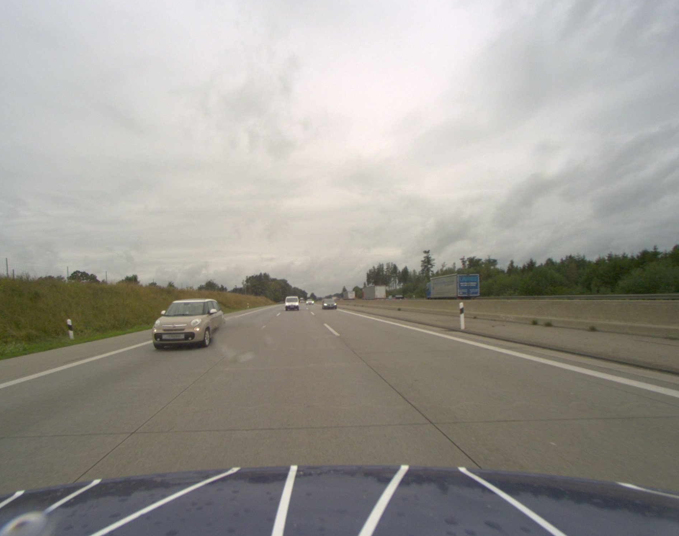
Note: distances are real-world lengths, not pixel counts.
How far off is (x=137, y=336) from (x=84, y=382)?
33.3ft

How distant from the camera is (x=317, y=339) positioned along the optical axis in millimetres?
12475

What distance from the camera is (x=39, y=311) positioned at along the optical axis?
1517 cm

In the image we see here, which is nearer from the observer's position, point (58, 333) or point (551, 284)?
point (58, 333)

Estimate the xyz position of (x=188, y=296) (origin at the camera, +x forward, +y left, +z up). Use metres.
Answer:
(43.14, 21.43, -3.89)

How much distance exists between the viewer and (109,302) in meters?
22.3

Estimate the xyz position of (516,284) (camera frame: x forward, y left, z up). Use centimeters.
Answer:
(7933, -3837, -417)

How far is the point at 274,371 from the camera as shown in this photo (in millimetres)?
7139

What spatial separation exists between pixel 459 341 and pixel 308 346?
508 cm

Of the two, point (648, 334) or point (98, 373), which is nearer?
point (98, 373)

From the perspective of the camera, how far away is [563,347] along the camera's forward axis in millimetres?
9606

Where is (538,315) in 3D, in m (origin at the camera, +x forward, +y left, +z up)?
(12.93, -7.03, -1.79)

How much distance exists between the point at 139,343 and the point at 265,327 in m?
7.42

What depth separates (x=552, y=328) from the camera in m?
12.1

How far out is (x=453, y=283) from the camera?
40.6 meters

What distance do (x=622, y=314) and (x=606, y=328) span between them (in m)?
0.56

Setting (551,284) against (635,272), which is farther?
(551,284)

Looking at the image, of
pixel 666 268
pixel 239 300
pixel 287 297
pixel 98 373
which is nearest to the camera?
pixel 98 373

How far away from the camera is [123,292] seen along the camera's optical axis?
1041 inches

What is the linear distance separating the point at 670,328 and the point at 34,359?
1746cm

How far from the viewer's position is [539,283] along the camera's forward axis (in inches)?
2780

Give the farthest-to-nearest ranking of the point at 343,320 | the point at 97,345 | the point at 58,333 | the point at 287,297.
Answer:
the point at 287,297
the point at 343,320
the point at 58,333
the point at 97,345

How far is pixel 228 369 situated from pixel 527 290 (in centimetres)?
7445
